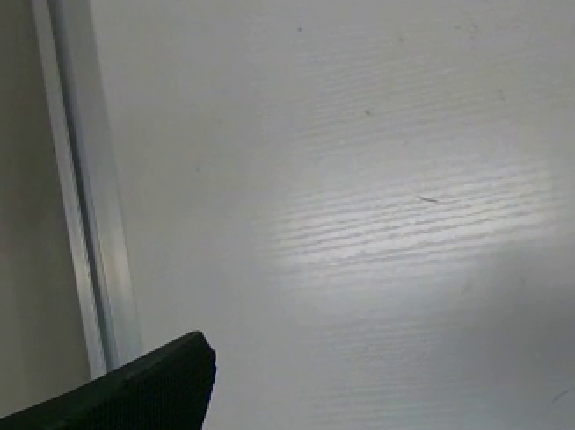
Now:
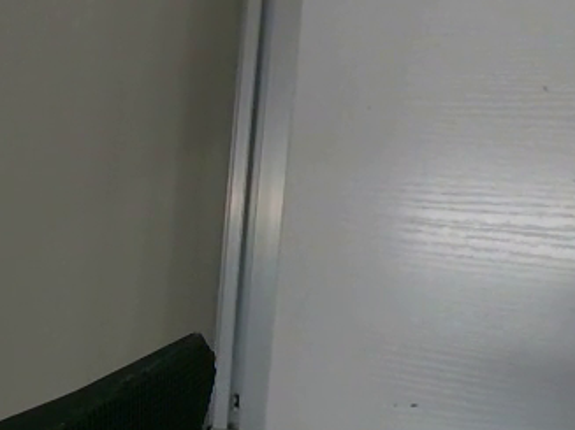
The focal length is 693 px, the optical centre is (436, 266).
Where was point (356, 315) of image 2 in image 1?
[235, 380]
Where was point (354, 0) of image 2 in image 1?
[154, 63]
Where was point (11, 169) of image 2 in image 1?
out of view
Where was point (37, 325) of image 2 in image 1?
out of view
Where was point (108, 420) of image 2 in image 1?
on the gripper
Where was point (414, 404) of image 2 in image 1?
out of view
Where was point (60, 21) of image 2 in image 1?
out of view
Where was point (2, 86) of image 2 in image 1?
out of view
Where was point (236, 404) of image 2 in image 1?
out of view
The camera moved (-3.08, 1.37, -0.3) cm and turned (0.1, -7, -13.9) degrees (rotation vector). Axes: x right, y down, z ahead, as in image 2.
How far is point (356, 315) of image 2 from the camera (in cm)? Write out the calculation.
Match in image 1: (235, 380)
Lens distortion: small
Without the rotation = (235, 380) rotated by (-0.1, 7, 13.9) degrees = (302, 338)
Shift in x = 302 - 356 = -54 px
Pixels from centre = 302 - 436 = -134 px
Depth = (focal length * move right - pixels from centre * move ahead) / shift = (693 * (-3.08) - (-134) * (-0.3)) / (-54) = (-2134.44 - 40.2) / (-54) = -2174.64 / (-54) = 40.3 cm
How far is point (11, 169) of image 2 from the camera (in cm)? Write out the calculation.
Match in image 1: out of view, so can't triangulate
Depth by eye: about 46.7 cm
